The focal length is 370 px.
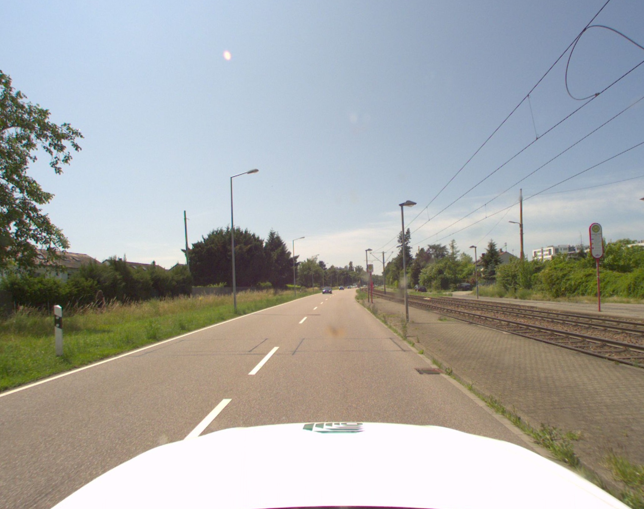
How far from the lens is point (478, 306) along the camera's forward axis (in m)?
25.3

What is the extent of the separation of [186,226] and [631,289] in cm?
4046

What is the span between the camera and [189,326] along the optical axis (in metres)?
14.0

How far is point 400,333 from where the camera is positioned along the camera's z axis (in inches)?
445

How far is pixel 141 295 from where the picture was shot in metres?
31.6

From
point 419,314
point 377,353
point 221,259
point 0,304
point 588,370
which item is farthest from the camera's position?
point 221,259

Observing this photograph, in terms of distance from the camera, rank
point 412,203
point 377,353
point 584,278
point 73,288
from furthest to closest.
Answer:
point 584,278
point 73,288
point 412,203
point 377,353

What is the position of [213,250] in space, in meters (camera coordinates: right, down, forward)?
(-16.25, -0.42, 55.76)

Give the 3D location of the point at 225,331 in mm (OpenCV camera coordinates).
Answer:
(-3435, 2727, 12995)

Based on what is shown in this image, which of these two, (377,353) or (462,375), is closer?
(462,375)

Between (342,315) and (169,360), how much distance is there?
12.2 m

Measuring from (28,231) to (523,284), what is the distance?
39933mm

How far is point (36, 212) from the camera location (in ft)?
54.1

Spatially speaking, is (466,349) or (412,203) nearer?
(466,349)

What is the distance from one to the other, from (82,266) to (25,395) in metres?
24.7

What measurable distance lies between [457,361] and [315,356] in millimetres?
2979

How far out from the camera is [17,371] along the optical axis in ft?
21.5

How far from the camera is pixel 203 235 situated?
5677 cm

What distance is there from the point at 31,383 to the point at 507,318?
1632cm

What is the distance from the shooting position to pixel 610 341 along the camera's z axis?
29.0 ft

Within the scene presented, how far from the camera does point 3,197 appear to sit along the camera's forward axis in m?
14.4

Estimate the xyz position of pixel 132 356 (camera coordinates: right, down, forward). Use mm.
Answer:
(-4472, 2383, 8565)
